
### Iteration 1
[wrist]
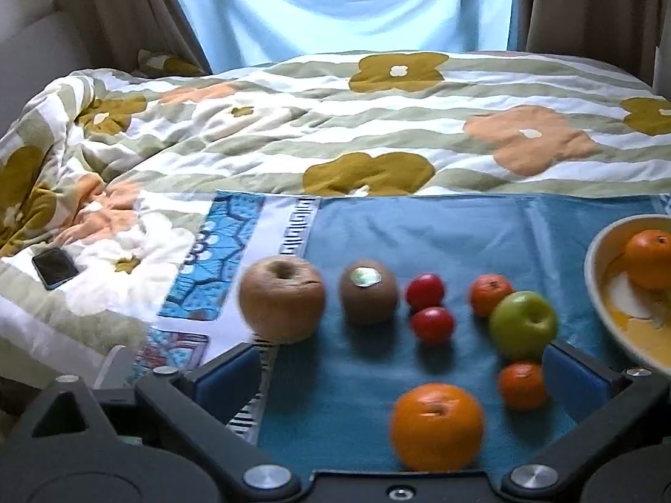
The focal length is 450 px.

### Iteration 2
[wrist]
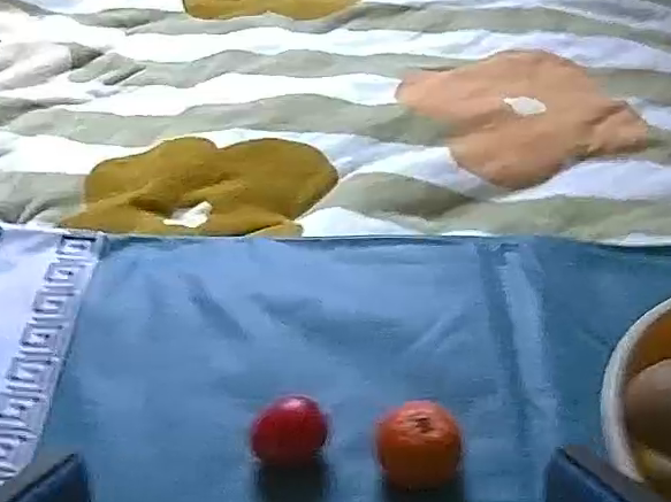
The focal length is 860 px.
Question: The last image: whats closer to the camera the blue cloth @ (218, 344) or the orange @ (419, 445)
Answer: The orange, it seems.

